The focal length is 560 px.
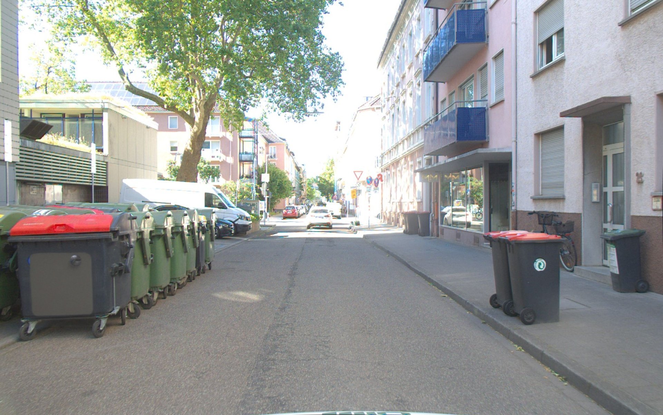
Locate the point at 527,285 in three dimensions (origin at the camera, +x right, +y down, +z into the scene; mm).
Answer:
(2372, 967, 6929)

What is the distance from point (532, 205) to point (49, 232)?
34.7 feet

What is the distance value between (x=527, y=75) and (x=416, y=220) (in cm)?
1394

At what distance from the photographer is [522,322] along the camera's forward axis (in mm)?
7023

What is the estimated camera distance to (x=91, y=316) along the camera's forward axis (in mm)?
6759

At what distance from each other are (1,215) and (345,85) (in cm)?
3169

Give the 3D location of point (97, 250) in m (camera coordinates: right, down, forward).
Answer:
(-2.87, 0.52, 6.68)

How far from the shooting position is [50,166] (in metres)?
25.8

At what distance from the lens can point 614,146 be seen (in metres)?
10.2

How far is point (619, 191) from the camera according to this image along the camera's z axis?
1009 cm

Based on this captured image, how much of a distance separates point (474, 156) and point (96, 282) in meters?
11.2

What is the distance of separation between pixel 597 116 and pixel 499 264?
411cm

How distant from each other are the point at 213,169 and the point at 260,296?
51.0 metres

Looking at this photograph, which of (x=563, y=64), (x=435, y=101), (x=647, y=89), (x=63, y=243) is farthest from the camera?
(x=435, y=101)

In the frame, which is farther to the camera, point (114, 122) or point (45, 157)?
point (114, 122)

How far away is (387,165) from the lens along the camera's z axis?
41364 mm

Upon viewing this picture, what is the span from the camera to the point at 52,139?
29153 mm

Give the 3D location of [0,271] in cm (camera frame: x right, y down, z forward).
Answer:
(-411, 78, 682)

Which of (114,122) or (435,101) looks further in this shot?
(114,122)

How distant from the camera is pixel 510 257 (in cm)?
750

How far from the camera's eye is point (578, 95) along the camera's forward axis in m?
11.0

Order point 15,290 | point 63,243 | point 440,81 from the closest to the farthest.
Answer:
point 63,243 < point 15,290 < point 440,81

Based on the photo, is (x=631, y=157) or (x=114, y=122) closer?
(x=631, y=157)
